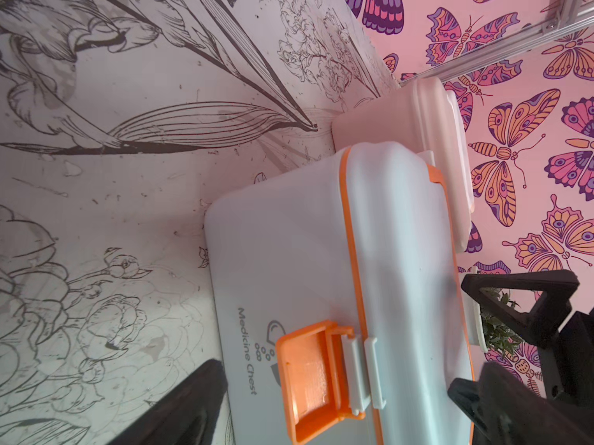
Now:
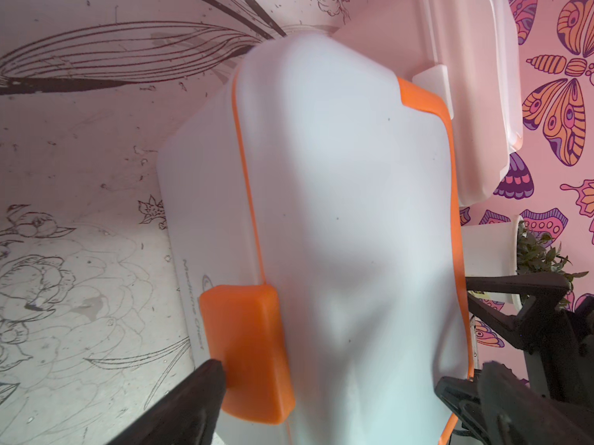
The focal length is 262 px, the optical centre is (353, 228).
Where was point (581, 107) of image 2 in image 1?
[511, 182]
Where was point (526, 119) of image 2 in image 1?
[473, 189]
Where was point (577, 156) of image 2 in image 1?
[511, 219]
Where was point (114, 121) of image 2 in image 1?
[188, 178]
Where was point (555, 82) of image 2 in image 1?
[490, 162]
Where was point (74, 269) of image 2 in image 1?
[147, 309]
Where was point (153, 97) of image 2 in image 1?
[216, 159]
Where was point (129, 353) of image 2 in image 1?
hidden
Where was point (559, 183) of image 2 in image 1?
[501, 240]
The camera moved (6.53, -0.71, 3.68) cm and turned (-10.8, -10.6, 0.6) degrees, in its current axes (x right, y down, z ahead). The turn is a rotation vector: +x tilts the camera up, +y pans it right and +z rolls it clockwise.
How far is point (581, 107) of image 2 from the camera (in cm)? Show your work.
Same point in image 1: (511, 182)
Lens distortion: small, but non-square pixels can throw off triangulation
Estimated depth ≈ 51.7 cm
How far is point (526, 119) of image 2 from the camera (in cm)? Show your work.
Same point in image 1: (473, 189)
Lens distortion: small, but non-square pixels can throw off triangulation
Estimated depth ≈ 57.3 cm
